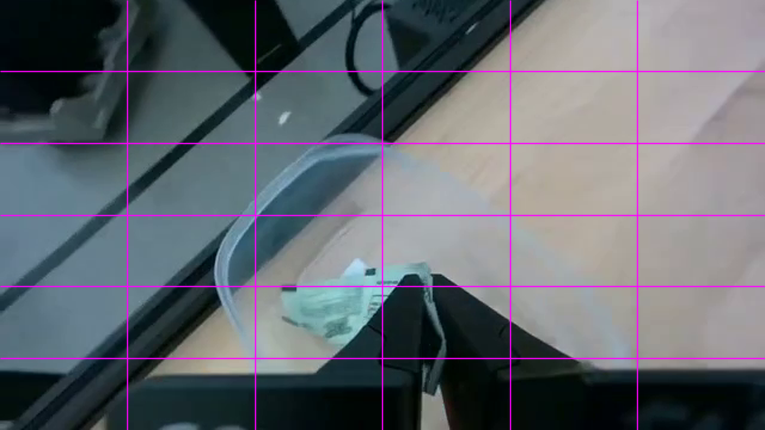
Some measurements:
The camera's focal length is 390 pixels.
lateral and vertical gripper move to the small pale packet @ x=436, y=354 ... Right 0.2 centimetres / down 0.6 centimetres.
